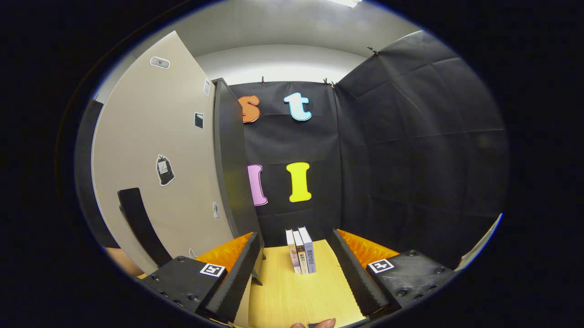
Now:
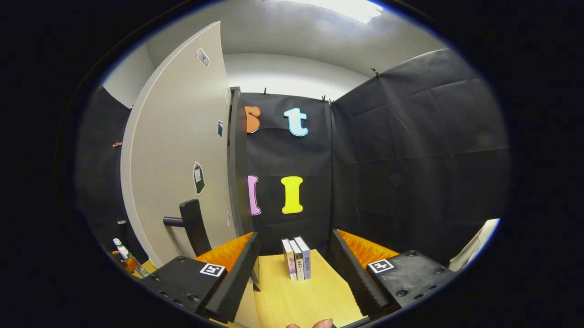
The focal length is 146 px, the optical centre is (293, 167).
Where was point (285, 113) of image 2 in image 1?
[286, 98]
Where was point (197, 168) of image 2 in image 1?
[162, 161]
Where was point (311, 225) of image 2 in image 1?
[321, 213]
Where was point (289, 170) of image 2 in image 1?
[295, 156]
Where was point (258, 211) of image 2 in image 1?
[264, 201]
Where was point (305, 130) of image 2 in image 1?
[309, 114]
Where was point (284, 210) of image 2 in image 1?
[291, 199]
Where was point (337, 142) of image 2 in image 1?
[344, 125]
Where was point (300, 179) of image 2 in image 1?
[307, 165]
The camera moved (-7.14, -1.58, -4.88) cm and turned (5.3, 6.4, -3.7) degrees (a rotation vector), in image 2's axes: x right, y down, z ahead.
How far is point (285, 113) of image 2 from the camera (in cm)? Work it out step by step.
Same point in image 1: (286, 98)
Lens distortion: too large to triangulate
Depth by eye: about 109.5 cm
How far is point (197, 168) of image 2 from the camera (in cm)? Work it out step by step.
Same point in image 1: (162, 161)
Lens distortion: too large to triangulate
Depth by eye: about 18.6 cm
